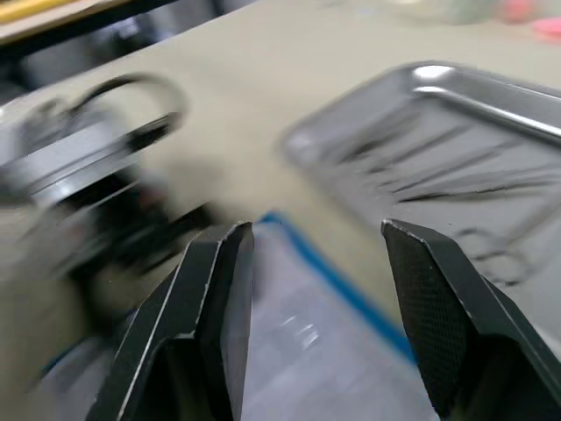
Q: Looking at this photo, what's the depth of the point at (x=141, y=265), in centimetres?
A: 24.8 centimetres
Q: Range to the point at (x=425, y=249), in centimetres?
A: 7.3 centimetres
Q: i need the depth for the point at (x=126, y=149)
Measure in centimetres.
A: 19.7 centimetres
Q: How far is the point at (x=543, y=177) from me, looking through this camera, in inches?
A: 9.9 inches
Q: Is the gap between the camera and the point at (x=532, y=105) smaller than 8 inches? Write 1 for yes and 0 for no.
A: 0
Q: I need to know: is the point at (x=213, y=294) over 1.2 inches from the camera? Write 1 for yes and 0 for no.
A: 1
